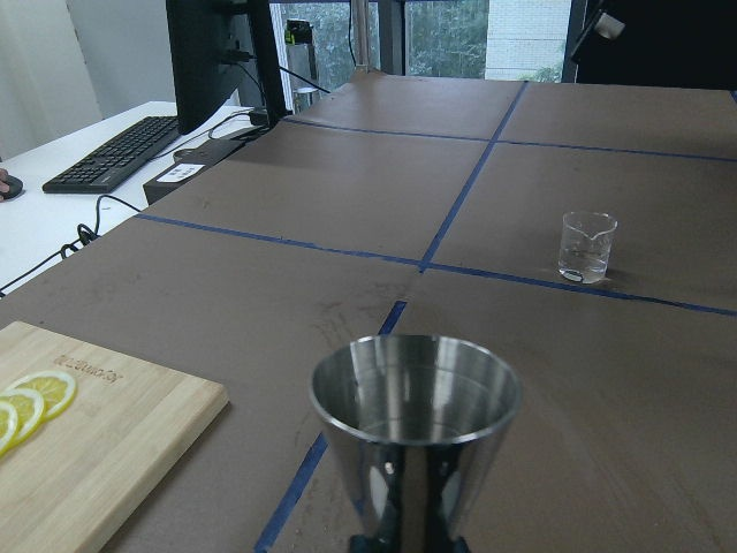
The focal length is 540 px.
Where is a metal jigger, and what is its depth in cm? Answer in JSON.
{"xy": [418, 409], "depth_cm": 18.9}
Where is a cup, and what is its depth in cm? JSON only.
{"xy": [587, 236], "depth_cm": 51.3}
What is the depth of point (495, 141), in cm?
87.5
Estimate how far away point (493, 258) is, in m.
0.574
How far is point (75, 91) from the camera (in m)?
2.101
